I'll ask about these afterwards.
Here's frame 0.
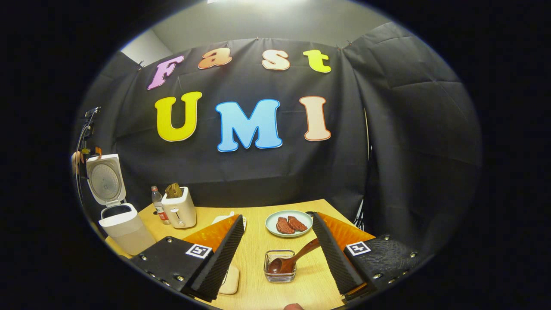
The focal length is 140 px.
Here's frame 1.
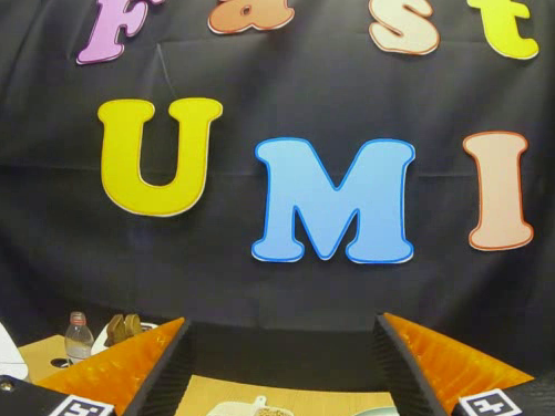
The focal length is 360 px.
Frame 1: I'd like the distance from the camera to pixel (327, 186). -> 78.4 cm.
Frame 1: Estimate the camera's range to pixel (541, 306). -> 65.7 cm.
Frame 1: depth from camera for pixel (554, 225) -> 67.8 cm.
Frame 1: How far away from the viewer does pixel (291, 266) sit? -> 77.8 cm.
